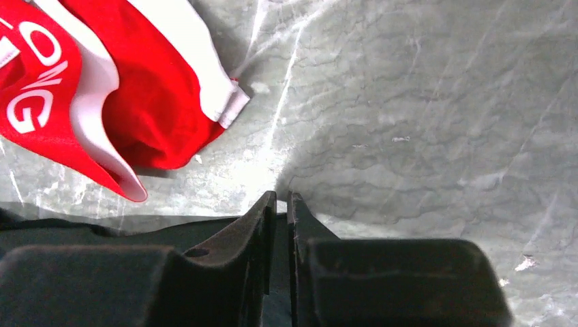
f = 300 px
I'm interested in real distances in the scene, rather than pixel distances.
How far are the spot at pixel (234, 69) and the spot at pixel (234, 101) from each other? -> 0.6 inches
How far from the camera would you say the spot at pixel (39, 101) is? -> 5.2 inches
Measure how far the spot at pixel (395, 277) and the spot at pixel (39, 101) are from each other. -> 6.5 inches
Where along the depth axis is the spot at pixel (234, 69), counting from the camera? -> 5.4 inches
